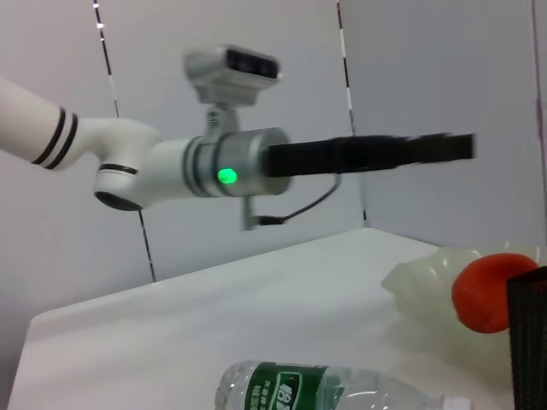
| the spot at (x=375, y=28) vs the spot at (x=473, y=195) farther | the spot at (x=375, y=28) |
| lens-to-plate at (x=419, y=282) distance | 565 mm |
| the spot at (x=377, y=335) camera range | 543 mm |
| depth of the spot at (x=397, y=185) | 871 mm |
